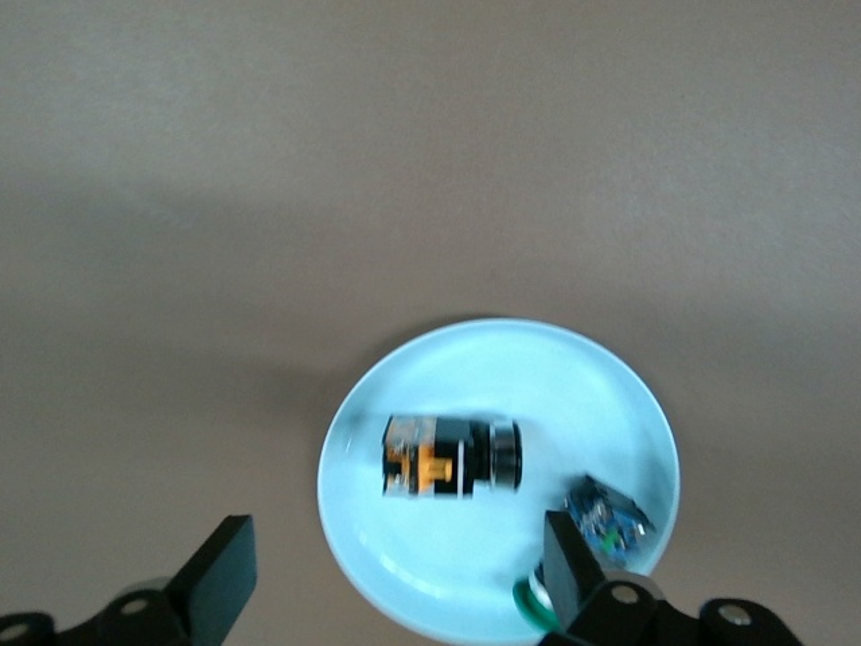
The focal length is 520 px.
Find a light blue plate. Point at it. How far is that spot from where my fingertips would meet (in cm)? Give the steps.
Where the fingertips would meet: pixel (402, 526), depth ≈ 16.4 cm
Light blue plate: pixel (437, 561), depth ≈ 29.2 cm
Forward = object depth − fingertip depth = 29.2 − 16.4 = 12.8 cm
Right of the fingertips ≈ 1.2 cm
Down from the fingertips ≈ 6.9 cm
Total distance = √(forward² + right² + down²) = √(12.8² + 1.2² + 6.9²) = 14.6 cm
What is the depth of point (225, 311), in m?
0.27
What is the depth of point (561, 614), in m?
0.13
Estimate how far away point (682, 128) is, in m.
0.24
